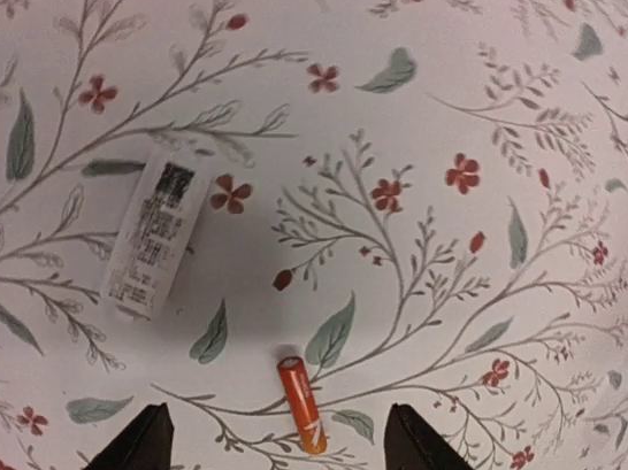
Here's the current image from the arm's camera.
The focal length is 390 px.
<question>I need the distance between the fingertips and the orange battery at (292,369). I need it in mm.</question>
<answer>47</answer>
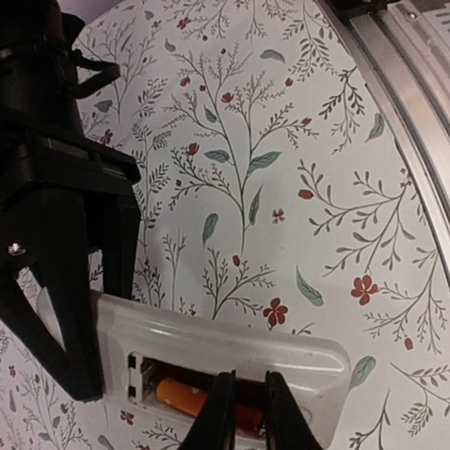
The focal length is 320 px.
<question>I need the distance between the fingertips and the orange battery. I need it in mm.</question>
<answer>27</answer>
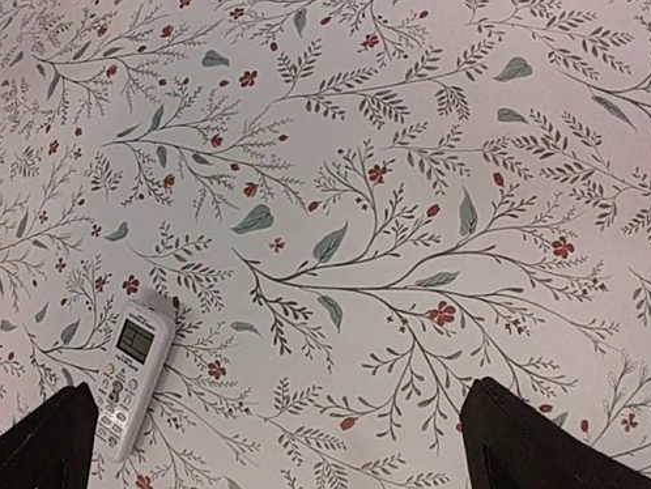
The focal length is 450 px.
<question>I need the distance between the fingertips and the white remote control. I need it in mm.</question>
<answer>250</answer>
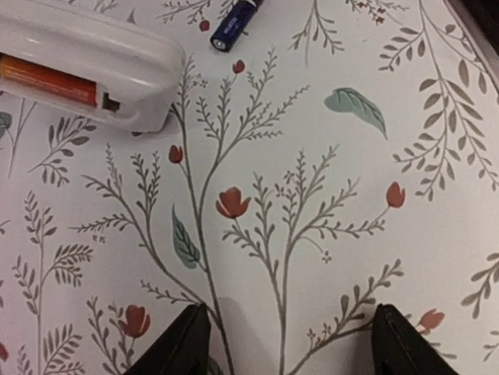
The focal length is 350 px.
<question>I need the distance between the fingertips and the orange battery at (77,89). I need it in mm.</question>
<answer>102</answer>
